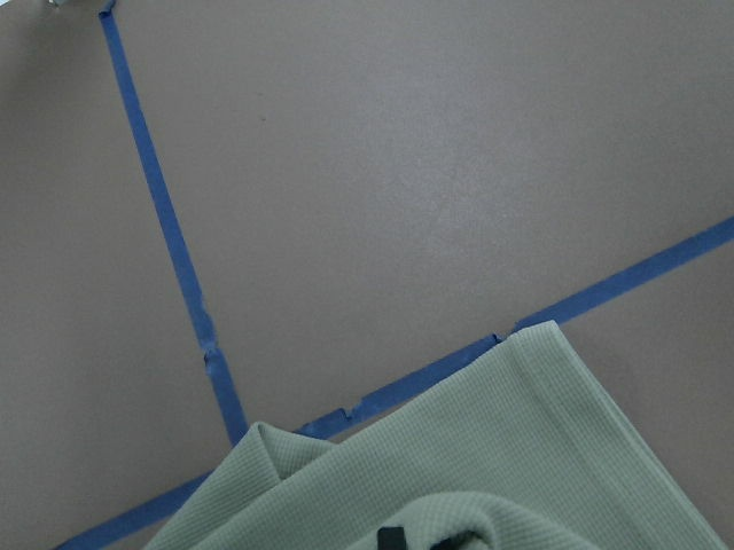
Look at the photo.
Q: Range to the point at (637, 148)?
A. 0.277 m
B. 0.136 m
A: A
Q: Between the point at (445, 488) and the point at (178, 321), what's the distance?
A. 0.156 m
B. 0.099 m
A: A
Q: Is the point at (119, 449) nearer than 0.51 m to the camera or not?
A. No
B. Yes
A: B
